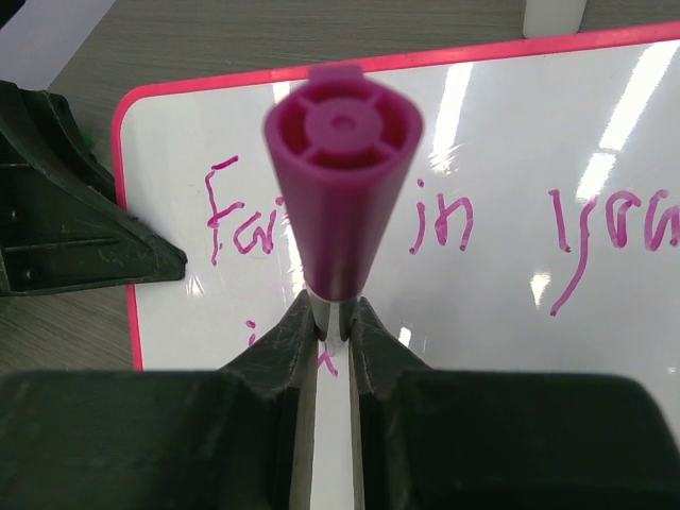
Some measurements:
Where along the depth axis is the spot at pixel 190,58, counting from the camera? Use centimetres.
50.7 centimetres
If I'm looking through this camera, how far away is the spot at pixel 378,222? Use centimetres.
5.8 centimetres
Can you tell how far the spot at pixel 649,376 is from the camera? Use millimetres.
157 millimetres
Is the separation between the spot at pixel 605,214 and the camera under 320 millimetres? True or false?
True
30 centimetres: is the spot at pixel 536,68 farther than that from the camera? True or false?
False
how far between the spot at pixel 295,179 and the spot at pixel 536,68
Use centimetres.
14.8 centimetres
